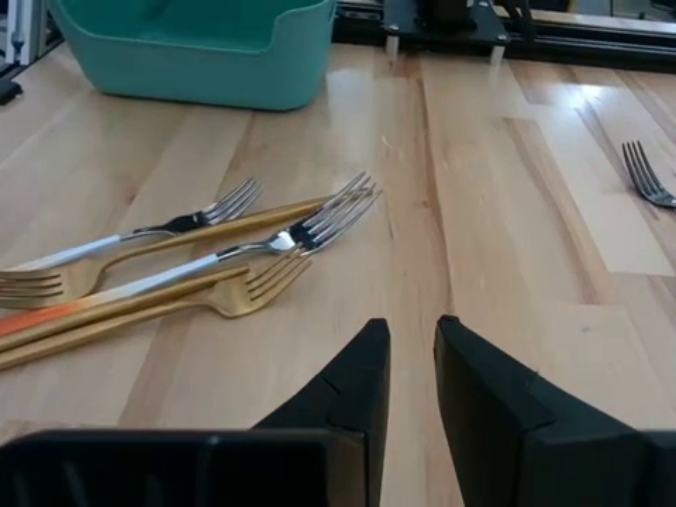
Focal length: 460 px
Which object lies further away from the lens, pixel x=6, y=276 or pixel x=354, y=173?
pixel x=354, y=173
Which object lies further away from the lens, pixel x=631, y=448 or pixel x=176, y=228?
pixel x=176, y=228
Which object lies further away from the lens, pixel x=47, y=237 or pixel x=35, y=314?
pixel x=47, y=237
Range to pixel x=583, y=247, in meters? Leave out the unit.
0.261
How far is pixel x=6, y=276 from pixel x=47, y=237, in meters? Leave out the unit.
0.035
